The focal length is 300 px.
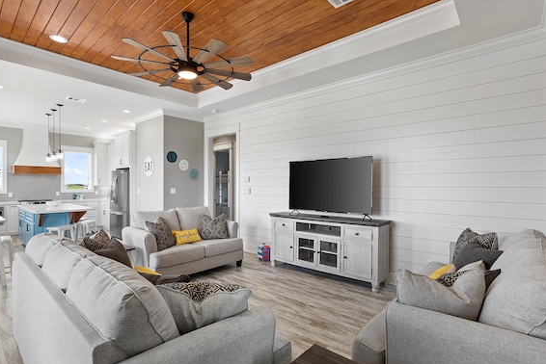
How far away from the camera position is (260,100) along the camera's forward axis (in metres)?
5.25

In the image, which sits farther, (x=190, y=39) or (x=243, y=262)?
(x=243, y=262)

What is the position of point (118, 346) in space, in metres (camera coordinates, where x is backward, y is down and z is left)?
(-1.01, 0.57, 0.54)

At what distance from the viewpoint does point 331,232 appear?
4.19 m

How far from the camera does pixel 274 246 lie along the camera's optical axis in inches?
185

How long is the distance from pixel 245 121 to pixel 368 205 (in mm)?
2943

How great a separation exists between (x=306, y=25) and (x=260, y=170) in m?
2.71

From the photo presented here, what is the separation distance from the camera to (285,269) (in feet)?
15.0

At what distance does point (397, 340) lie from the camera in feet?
4.49

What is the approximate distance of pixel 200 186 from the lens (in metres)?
6.49

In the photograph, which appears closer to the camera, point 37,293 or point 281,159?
point 37,293

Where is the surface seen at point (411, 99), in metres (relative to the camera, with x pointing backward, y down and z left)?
(-3.77, -1.02, -1.72)

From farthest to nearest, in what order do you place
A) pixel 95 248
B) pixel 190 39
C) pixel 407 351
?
1. pixel 190 39
2. pixel 95 248
3. pixel 407 351

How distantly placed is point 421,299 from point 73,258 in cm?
175

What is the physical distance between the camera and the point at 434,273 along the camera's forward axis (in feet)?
7.52

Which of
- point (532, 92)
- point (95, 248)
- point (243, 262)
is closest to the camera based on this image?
point (95, 248)

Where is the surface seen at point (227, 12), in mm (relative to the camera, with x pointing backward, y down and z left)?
(-3008, -1703, 462)

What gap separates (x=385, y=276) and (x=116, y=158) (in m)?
7.08

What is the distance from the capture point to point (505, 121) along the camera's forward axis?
124 inches

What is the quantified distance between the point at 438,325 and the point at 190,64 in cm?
290

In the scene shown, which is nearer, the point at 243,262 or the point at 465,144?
the point at 465,144

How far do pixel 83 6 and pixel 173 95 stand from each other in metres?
2.43

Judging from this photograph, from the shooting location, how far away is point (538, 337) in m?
1.13
